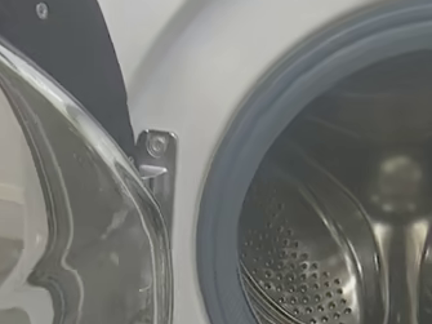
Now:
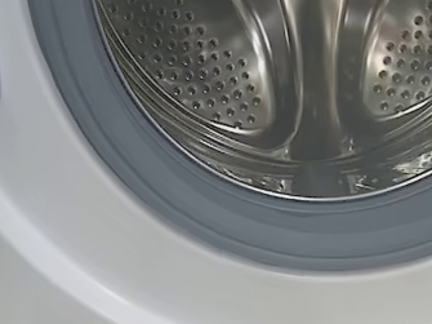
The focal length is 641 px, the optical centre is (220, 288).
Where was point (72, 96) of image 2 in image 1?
[217, 314]
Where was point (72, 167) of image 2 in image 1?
out of view
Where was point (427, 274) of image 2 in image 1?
out of view
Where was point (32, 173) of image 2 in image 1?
out of view
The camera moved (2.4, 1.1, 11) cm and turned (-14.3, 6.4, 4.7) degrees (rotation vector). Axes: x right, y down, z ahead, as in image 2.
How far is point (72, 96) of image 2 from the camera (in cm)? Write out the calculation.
In image 1: (217, 314)
Lens distortion: small
With the camera's turn undone = (217, 314) rotated by (14.3, -6.4, -4.7) degrees = (139, 155)
Disparity in x = 139 - 72 = 67 px
Pixels from centre = 139 - 220 = -81 px
Depth = (focal length · move right - pixels from centre · move ahead) / disparity = (641 · 2.4 - (-81) · 11) / 67 = (1538.4 - (-891)) / 67 = 2429.4 / 67 = 36.3 cm
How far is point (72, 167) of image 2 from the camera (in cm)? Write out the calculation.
In image 1: out of view, so can't triangulate
Estimated depth ≈ 37.6 cm
